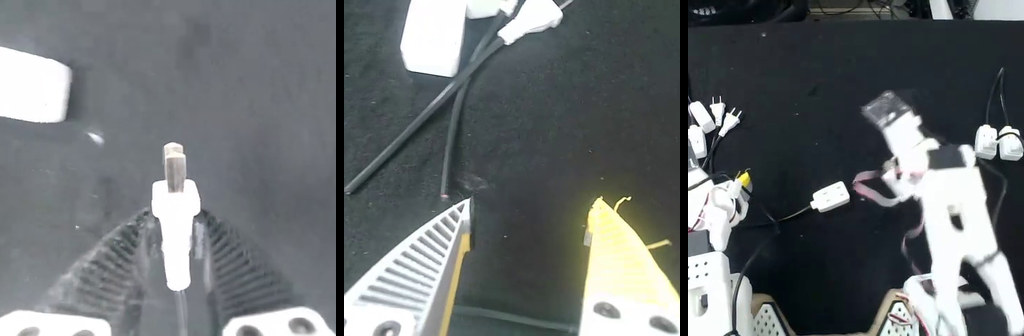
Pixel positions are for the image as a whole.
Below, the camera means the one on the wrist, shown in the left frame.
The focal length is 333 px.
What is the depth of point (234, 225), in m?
0.200
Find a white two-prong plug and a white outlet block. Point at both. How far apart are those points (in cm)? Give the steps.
White two-prong plug: pixel (174, 214), depth ≈ 11.8 cm
White outlet block: pixel (12, 91), depth ≈ 15.3 cm
Offset across the image ≈ 9.2 cm
Depth offset = 15.3 - 11.8 = 3.5 cm
Total distance = √(offset across the image² + depth offset²) = √(9.2² + 3.5²) = 9.8 cm
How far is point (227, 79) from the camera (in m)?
0.182
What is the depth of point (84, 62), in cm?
17.1
